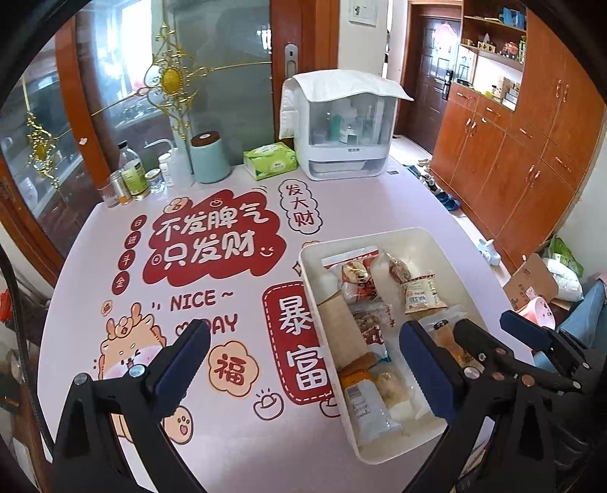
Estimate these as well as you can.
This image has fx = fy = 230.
Find the difference in distance from the camera, the point at column 264, row 223 versus the point at column 397, row 399.
=> Approx. 24.0 centimeters.
Find the difference in distance from the camera, the point at column 469, row 190 versus the point at column 437, row 232.
=> Approx. 100.6 centimeters.
Find the difference in distance from the camera, the point at column 364, row 177 versus the point at column 233, row 224.
=> Approx. 12.3 centimeters.
How far is the printed table at column 235, row 435 from me, looking through this camera?
=> Approx. 23.5 centimeters.
Tell me if the point at column 364, row 363 is beyond 50 centimeters from the camera. Write 1 for yes and 0 for no.
=> 0
